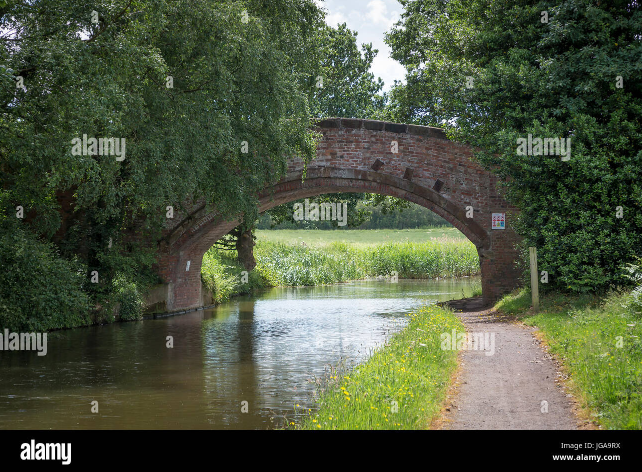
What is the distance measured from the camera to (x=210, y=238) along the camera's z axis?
64.8ft

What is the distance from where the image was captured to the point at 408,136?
57.5ft

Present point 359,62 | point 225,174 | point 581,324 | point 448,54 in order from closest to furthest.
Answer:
point 581,324 < point 225,174 < point 448,54 < point 359,62

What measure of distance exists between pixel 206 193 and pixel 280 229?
5831 centimetres

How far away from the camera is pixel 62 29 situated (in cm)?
957

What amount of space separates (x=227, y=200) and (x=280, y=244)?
20.6 metres

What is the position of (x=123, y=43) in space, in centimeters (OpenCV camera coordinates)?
(-301, -294, 971)

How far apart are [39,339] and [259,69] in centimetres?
688

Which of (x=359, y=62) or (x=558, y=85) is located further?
(x=359, y=62)

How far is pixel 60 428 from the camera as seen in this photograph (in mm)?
6646

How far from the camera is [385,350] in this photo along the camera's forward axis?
9.35m

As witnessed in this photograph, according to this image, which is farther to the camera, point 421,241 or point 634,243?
point 421,241

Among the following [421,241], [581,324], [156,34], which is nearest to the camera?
[581,324]

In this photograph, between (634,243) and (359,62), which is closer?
(634,243)

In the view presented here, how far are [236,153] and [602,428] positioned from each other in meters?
9.81

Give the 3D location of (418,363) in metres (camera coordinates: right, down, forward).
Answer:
(1.18, 1.54, 7.68)

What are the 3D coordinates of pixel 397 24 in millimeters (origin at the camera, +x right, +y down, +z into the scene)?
(3025, -8364, 25188)

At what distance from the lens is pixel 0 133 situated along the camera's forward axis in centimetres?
901

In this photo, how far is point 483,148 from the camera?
14.8 meters

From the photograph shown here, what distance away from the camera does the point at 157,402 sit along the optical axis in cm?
776

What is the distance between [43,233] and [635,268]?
13056 mm

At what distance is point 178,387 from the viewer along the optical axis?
868 centimetres

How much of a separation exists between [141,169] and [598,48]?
880cm
